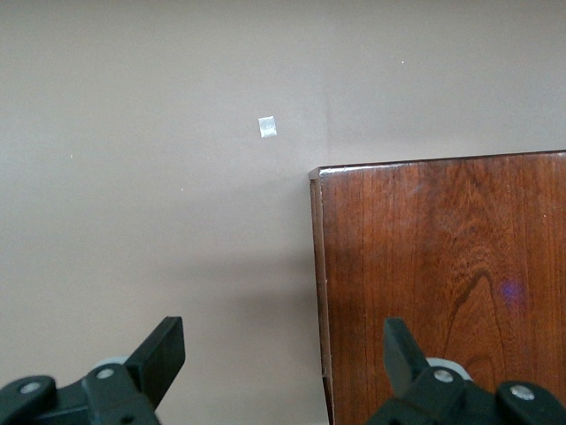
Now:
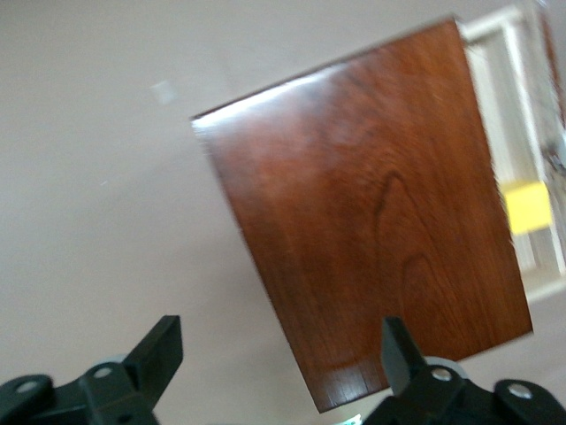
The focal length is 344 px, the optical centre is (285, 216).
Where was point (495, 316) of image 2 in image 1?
out of view
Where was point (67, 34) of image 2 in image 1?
[200, 53]
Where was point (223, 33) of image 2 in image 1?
[336, 91]
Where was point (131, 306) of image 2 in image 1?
[164, 312]
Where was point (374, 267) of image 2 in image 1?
[439, 355]
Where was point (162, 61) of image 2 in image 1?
[274, 99]
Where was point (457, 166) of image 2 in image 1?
[545, 284]
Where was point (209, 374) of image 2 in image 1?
[214, 404]
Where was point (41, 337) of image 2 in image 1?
[68, 315]
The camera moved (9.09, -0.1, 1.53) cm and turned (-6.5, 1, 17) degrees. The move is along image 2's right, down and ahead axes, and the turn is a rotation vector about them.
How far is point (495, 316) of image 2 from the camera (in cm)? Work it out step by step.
Match in image 1: out of view, so can't triangulate
Depth: about 37.2 cm
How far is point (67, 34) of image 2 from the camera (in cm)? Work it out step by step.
Match in image 1: (200, 53)
Lens distortion: small
Corrected for the turn = (200, 53) rotated by (6.5, -1, -17) degrees = (136, 38)
Shift in x = 136 - 67 = 69 px
Pixels from centre = 136 - 285 = -149 px
Depth = (focal length * move right - pixels from centre * move ahead) / shift = (344 * 9.09 - (-149) * 1.53) / 69 = (3126.96 - (-227.97)) / 69 = 3354.93 / 69 = 48.6 cm
